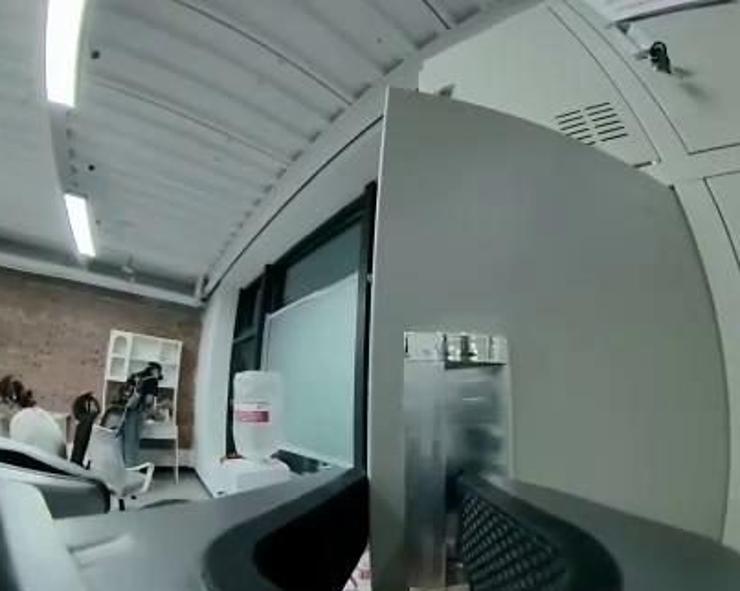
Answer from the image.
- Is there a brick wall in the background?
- Yes, there is.
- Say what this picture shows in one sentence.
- A gripper is close to a large grey panel with a shiny metal piece on it, in a room with desks and chairs behind.
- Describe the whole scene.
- A dark gripper reaches toward a shiny metal piece on a flat grey panel, with pale cabinet-like surfaces to the right. On the left, the room opens out to white chairs, a white shelf unit and a person near a brick wall. Long bright lights hang from a ribbed white ceiling.
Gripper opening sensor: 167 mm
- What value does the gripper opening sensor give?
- The gripper opening sensor reads 167 mm.
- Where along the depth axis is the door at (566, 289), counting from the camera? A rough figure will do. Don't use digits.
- ten centimetres
